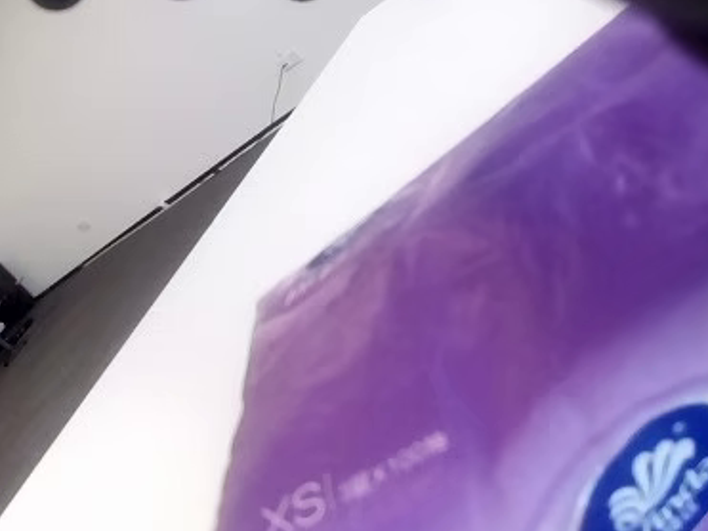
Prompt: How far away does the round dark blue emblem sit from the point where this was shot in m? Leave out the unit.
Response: 0.095

